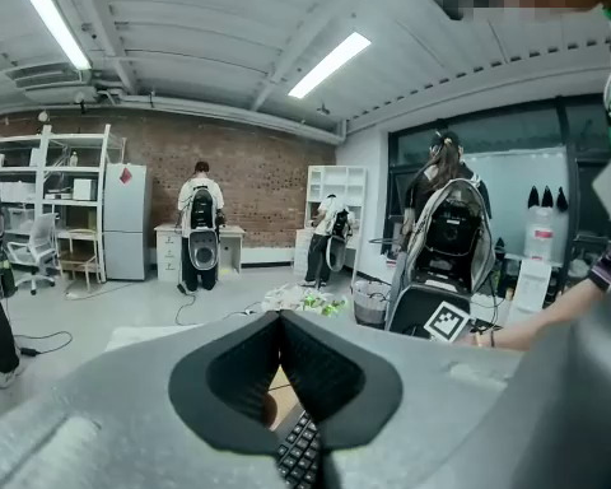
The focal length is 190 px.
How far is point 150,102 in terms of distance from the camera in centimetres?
167.7

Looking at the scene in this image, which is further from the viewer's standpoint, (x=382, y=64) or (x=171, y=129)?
(x=171, y=129)

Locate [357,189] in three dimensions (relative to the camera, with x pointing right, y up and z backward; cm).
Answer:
(86.3, 89.4, -306.6)

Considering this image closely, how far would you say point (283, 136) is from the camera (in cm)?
313.5

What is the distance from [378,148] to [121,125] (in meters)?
4.15

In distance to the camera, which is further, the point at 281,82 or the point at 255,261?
the point at 255,261

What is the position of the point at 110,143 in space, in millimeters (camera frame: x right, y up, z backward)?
(-2619, 1289, -1584)

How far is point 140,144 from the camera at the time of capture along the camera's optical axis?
1.99 metres

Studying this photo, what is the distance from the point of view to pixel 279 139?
3.11 meters

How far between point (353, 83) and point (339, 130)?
4.240ft

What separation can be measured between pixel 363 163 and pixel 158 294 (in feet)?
12.06

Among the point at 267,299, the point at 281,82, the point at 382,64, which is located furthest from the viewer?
the point at 281,82

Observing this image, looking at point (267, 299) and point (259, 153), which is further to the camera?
point (259, 153)

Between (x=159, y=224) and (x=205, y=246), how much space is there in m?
1.22

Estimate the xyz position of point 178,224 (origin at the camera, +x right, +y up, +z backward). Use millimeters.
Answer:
(-1655, 223, -2200)

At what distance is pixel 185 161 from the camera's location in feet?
7.88

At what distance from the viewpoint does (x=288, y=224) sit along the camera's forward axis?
3.54 m

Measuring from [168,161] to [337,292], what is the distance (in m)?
3.15

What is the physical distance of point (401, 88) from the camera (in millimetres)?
2055

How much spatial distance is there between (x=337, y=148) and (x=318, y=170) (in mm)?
965

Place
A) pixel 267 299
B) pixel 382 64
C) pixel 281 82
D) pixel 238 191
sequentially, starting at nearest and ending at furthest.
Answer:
1. pixel 267 299
2. pixel 382 64
3. pixel 281 82
4. pixel 238 191

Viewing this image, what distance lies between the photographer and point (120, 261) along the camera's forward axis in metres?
1.78

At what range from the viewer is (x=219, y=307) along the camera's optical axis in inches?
75.78
